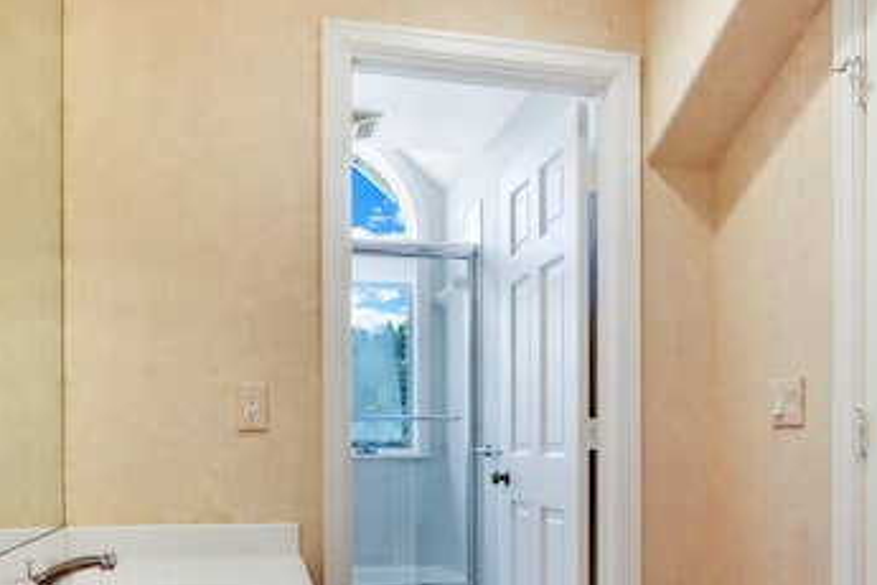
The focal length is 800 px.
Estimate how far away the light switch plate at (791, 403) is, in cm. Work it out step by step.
Opposite edges: (788, 377), (788, 429)
Actual span ≈ 12.4 cm
Span in the image = 429 − 377 = 52 px
Distance from the camera = focal length × actual span ÷ span in the image = 800 × 12.4 ÷ 52 = 190.8 cm
